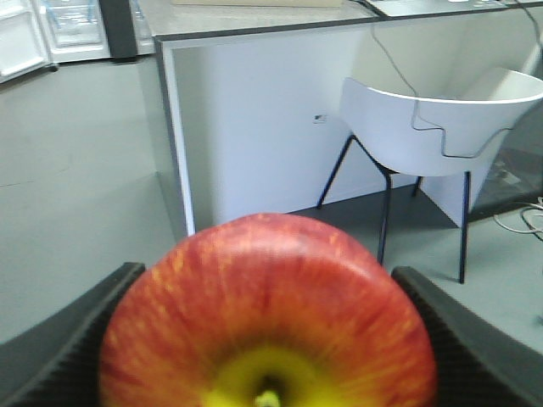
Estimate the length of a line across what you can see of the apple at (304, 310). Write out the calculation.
True span ≈ 6.6 cm
Endpoints: (114, 310), (416, 310)
Apparent span = 416 - 114 = 302 px
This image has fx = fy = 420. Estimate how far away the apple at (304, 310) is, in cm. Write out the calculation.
Distance = focal length × true span / apparent span = 420 × 6.6 / 302 = 9.2 cm
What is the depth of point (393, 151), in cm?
128.2
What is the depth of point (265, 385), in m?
0.09
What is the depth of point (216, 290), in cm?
8.6
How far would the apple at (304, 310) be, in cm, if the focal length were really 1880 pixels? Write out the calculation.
Distance = focal length × true span / apparent span = 1880 × 6.6 / 302 = 41.1 cm
